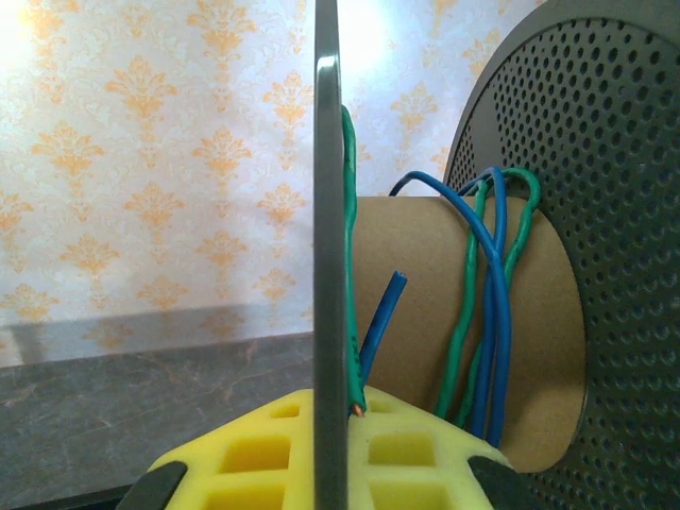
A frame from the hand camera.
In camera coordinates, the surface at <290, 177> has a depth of 48.4cm.
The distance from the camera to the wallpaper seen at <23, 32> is 33.5cm.
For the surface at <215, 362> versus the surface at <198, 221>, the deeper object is the surface at <215, 362>.
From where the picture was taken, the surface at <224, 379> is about 54.9cm away.
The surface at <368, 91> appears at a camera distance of 44.9cm.
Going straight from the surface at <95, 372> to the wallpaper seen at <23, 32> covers 38.5cm.
